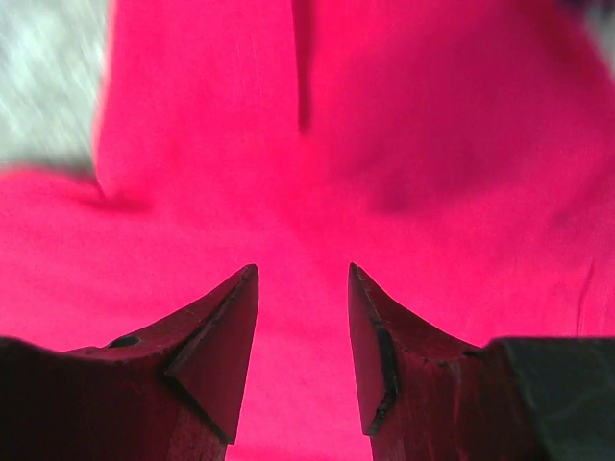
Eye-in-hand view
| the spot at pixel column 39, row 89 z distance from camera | 17.3 centimeters |
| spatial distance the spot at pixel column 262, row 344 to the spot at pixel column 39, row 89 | 17.0 centimeters |
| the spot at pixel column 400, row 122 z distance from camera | 15.3 centimeters |
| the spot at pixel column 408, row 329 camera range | 8.5 centimeters |
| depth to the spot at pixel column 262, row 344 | 21.9 centimeters |
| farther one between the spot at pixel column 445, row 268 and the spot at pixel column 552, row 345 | The spot at pixel column 445, row 268 |
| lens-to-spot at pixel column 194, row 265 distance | 20.1 centimeters |
